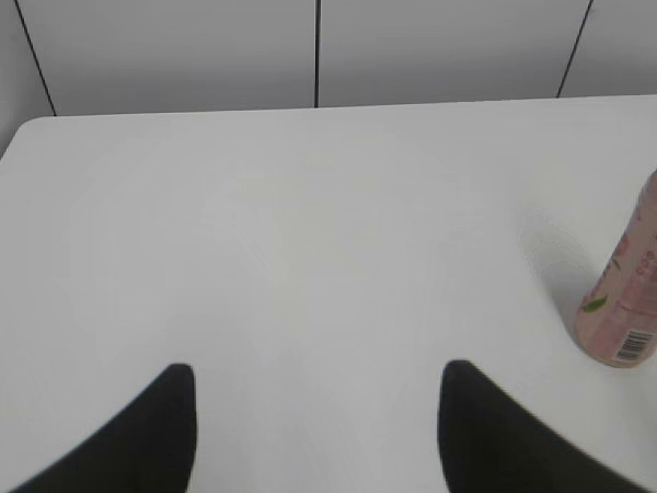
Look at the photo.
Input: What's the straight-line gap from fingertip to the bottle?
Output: 34.5cm, roughly.
